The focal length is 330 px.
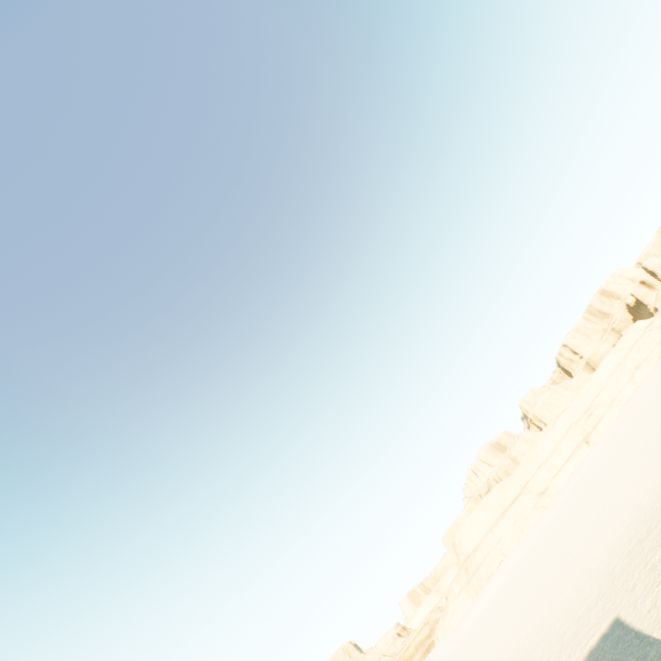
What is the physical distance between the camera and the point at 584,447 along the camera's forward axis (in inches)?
2662

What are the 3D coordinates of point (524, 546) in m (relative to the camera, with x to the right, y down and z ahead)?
(30.78, 34.39, 52.53)

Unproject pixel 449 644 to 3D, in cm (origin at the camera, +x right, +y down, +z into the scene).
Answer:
(1904, 5019, 5275)

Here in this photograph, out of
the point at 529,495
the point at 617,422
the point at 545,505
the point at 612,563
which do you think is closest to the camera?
the point at 612,563

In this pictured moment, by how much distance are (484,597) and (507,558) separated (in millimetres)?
8396

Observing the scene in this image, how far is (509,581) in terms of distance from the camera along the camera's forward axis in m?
44.0

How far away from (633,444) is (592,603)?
24.7 meters

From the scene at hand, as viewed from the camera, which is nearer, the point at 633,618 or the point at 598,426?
the point at 633,618

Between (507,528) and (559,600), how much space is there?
5759cm

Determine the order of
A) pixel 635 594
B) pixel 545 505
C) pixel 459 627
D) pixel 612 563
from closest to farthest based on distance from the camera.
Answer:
pixel 635 594
pixel 612 563
pixel 459 627
pixel 545 505

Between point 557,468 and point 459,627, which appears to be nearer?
point 459,627

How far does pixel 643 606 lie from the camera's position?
10641 mm

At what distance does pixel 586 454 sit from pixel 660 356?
25.8 m

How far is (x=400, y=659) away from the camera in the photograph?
7256 cm

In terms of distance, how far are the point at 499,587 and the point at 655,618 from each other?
50.3m

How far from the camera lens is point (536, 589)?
26.5m

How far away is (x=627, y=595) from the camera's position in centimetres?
1216

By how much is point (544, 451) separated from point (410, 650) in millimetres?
53363

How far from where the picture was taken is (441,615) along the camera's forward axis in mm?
74938

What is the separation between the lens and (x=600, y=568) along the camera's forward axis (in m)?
16.6

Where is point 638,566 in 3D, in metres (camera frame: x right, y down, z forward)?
(12.08, 9.25, 12.95)

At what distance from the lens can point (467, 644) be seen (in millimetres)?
39312

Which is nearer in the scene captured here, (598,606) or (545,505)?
(598,606)
